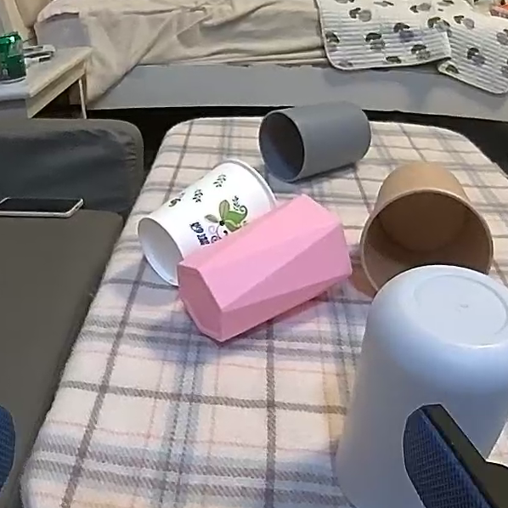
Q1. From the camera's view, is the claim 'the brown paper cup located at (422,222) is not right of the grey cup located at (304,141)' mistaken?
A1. Yes

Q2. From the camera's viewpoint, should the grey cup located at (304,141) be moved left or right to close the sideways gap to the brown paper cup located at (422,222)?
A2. Right

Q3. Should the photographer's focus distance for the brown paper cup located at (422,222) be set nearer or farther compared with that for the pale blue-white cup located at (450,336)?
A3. Farther

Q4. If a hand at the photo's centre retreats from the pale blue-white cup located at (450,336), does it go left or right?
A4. Left

